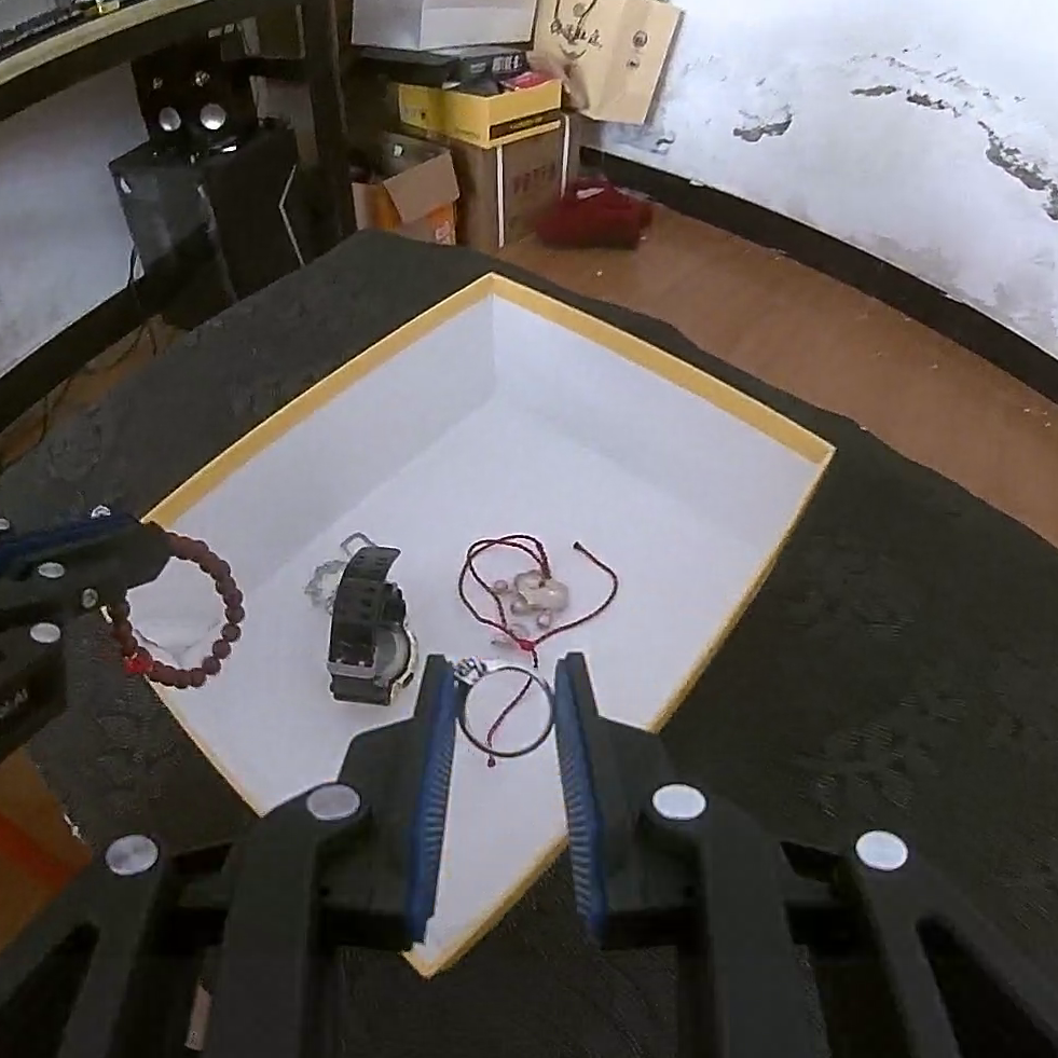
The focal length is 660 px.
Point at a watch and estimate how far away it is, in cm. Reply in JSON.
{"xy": [370, 630], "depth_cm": 31.1}
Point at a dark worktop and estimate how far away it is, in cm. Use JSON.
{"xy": [990, 673], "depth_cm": 35.0}
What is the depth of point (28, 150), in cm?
86.4
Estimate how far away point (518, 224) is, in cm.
143.8
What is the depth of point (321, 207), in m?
1.13
